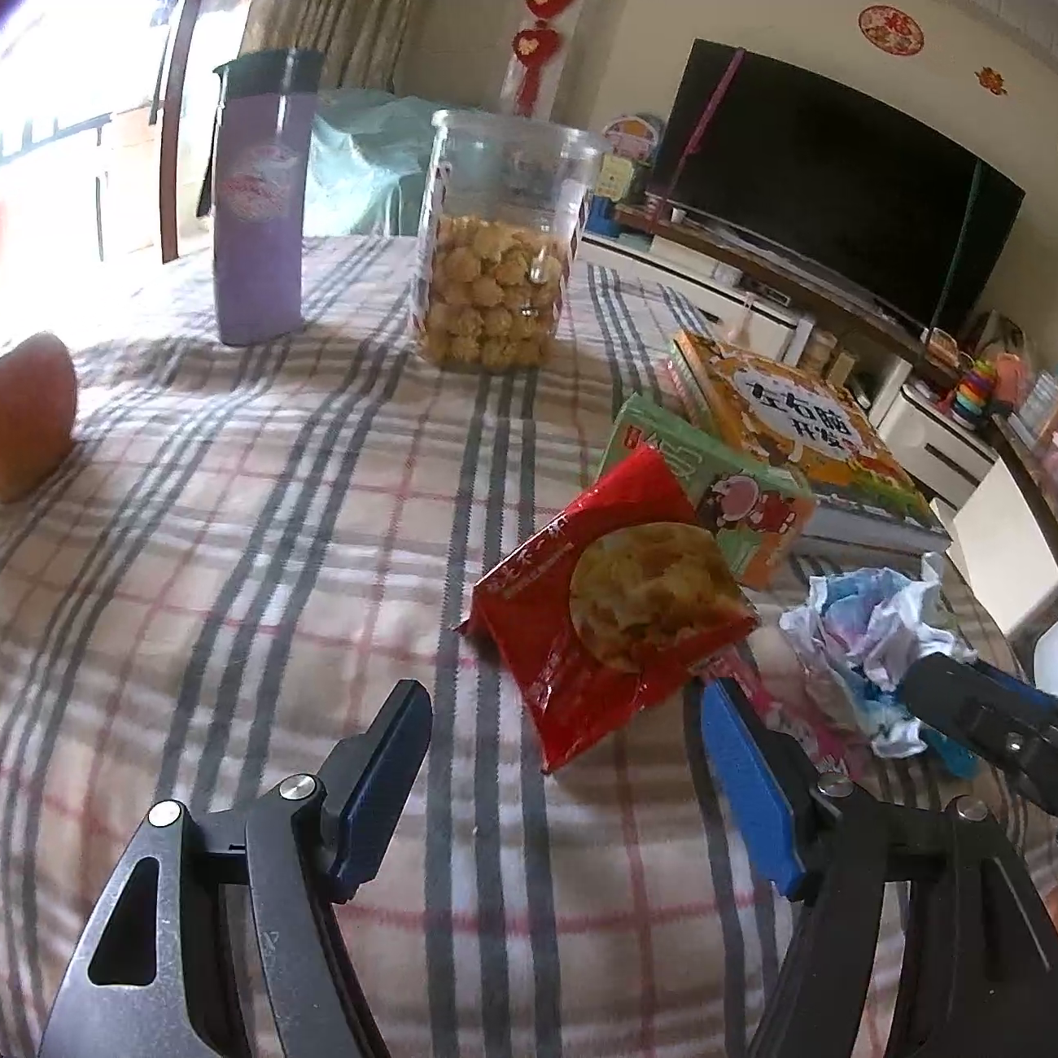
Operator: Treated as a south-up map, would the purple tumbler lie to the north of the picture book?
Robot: no
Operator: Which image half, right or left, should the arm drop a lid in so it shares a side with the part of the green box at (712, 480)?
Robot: right
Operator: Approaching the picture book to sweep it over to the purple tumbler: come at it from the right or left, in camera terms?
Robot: right
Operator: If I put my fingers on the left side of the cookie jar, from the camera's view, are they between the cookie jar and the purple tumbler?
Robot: yes
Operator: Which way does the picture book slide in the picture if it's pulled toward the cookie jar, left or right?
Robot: left
